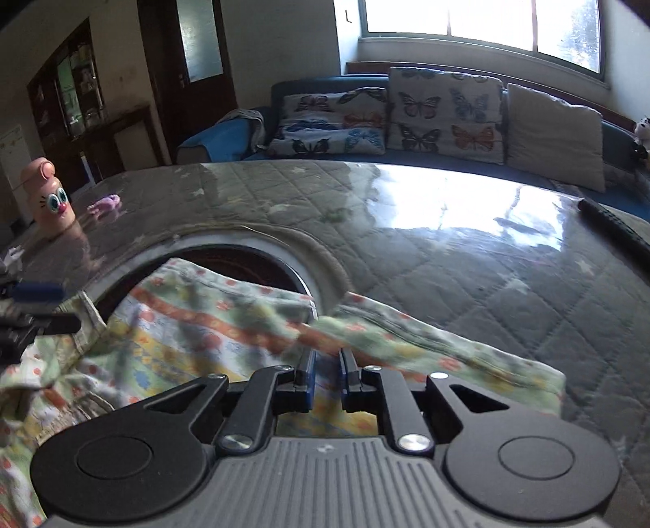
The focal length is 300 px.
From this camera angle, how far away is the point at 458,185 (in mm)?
343

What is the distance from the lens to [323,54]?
145.3cm

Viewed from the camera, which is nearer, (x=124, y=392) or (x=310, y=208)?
(x=124, y=392)

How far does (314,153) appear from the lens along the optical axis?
1.386m

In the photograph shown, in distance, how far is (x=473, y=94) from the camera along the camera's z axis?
1.151 metres

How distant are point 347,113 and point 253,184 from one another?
4.294 ft

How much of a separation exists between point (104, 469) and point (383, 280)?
0.696ft

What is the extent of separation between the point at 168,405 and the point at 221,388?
0.055ft

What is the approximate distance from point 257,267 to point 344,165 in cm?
23.7

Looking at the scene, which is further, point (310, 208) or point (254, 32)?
point (254, 32)

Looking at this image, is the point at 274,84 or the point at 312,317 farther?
the point at 274,84

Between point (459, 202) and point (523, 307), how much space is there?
0.161 meters

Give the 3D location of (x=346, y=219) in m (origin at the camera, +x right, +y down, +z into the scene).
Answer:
(0.022, -0.062, 0.298)

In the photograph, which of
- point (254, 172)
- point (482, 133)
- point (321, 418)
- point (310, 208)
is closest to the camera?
point (321, 418)

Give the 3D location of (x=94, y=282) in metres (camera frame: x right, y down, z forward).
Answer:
(-0.260, 0.002, 0.269)

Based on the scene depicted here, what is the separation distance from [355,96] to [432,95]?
0.412 meters

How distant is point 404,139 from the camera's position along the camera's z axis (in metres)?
1.383

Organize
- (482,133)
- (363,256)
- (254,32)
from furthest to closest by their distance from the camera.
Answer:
(254,32)
(482,133)
(363,256)

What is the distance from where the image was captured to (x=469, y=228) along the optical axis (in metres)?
0.271

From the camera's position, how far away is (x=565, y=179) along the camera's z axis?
1.098 m

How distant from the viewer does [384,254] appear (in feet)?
0.825

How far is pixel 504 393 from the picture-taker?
137 mm

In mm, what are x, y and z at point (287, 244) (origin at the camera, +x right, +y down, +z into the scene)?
(-35, -34, 278)
